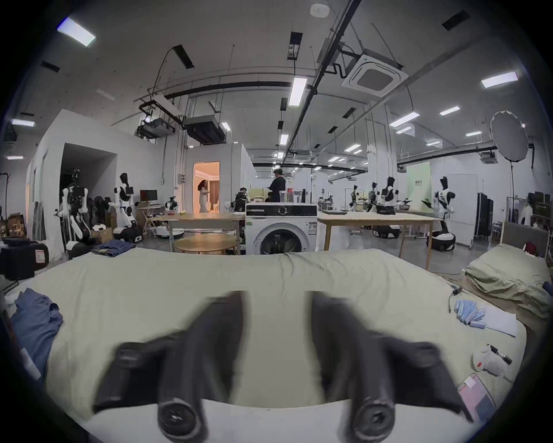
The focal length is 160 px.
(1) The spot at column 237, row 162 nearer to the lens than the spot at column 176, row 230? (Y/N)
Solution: N.
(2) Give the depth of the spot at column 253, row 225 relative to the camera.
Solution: 1.28 metres.
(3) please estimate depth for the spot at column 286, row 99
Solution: 5.75 metres.
